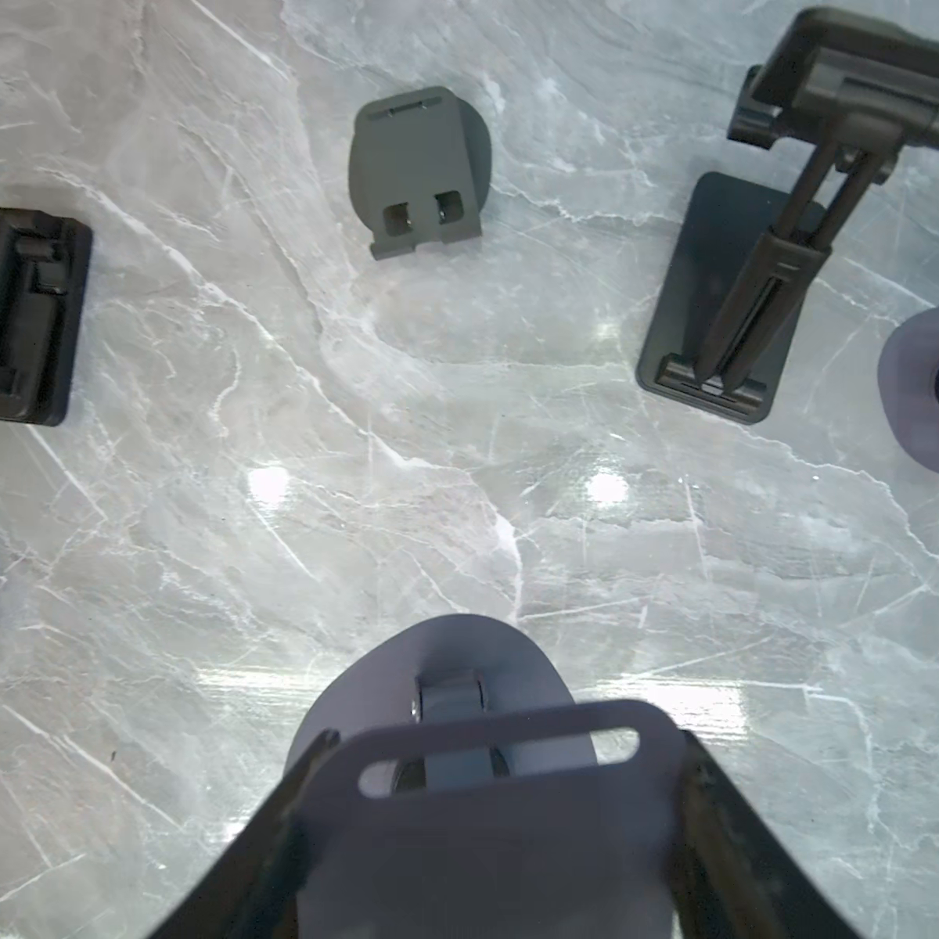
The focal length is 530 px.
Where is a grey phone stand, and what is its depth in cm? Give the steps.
Position in the image: (420, 148)
Endpoints: (403, 94), (436, 239)
Span in pixels = √((436 − 403)² + (239 − 94)²) = 149 px
Actual span ≈ 7.8 cm
Distance from the camera = focal length × actual span / span in pixels = 530 × 7.8 / 149 = 27.7 cm
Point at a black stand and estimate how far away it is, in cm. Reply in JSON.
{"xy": [863, 89], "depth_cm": 15.7}
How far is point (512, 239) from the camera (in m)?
0.299
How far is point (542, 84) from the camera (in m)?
0.303
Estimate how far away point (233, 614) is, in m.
0.296
